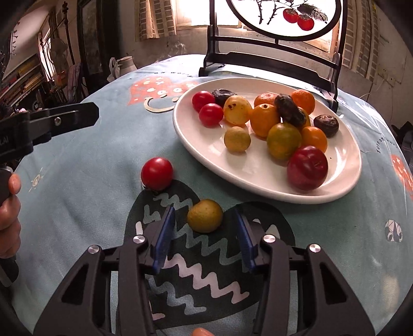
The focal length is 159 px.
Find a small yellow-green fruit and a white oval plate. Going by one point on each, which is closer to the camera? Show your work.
Small yellow-green fruit: pixel (205, 216), depth ≈ 10.9 cm
White oval plate: pixel (258, 176), depth ≈ 14.5 cm
Depths: 10.9 < 14.5
Answer: small yellow-green fruit
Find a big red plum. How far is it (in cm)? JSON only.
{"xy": [306, 166], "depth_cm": 10.9}
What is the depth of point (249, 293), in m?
0.09
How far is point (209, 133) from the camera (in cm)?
18.8
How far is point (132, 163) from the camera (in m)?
0.17
